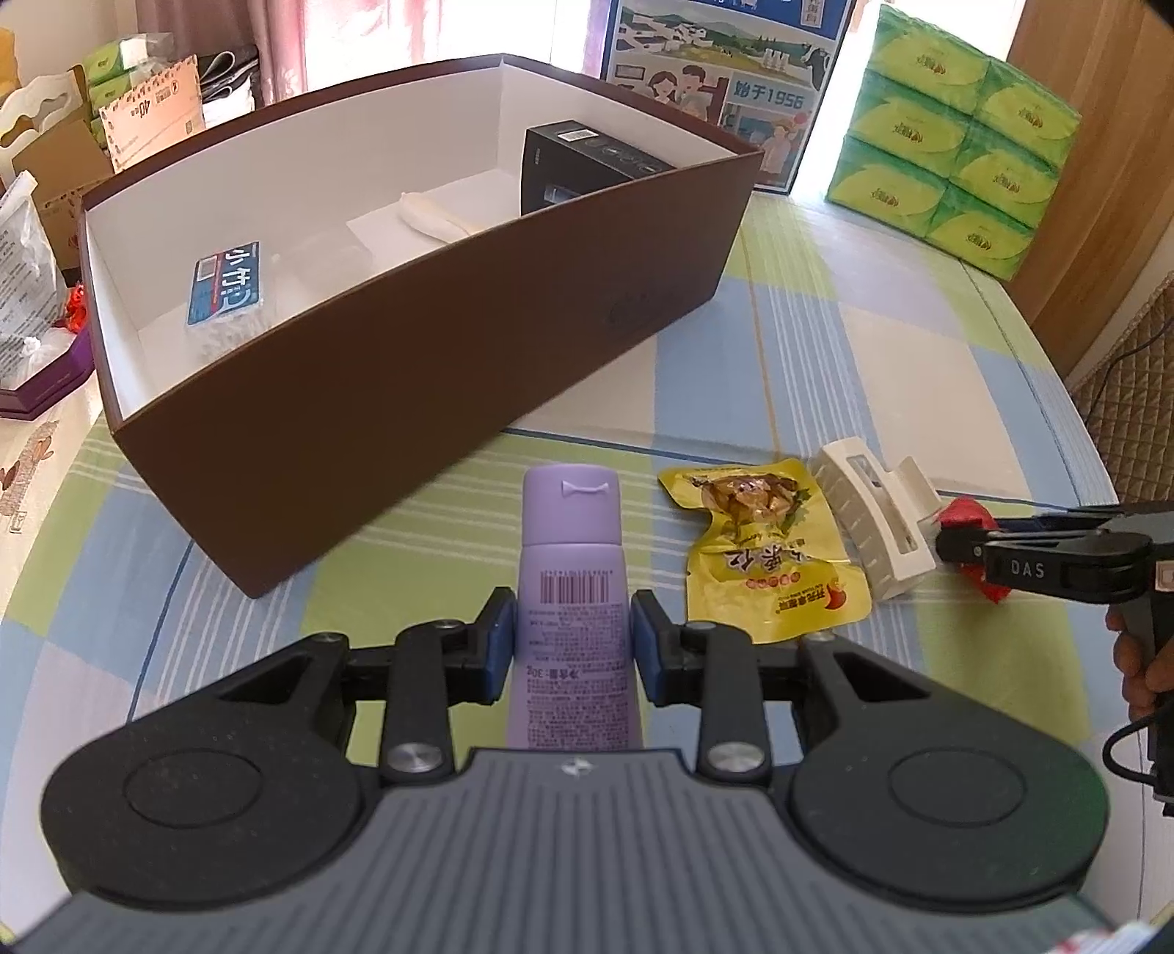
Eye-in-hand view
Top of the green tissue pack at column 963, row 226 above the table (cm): 7.9
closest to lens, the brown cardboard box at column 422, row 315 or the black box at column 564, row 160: brown cardboard box
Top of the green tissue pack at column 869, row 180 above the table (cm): 6.9
